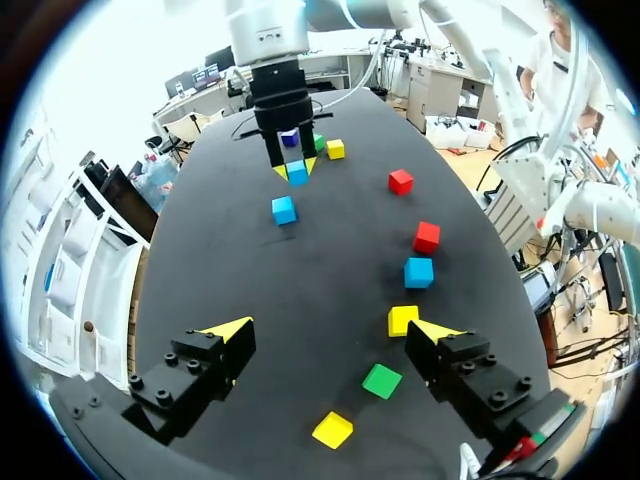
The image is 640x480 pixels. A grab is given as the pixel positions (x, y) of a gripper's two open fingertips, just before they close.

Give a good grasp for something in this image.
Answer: [[407, 236], [440, 246]]

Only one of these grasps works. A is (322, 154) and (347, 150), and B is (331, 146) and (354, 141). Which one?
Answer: A

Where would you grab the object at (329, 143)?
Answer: [[323, 155], [347, 151]]

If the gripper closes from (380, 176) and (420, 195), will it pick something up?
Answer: Yes

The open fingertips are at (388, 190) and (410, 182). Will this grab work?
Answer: Yes

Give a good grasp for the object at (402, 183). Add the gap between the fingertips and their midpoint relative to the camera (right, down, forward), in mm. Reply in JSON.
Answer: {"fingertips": [[379, 184], [419, 188]], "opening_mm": 74, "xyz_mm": [123, -104, 347]}

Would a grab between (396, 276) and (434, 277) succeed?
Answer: Yes

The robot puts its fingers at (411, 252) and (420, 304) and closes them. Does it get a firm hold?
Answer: Yes

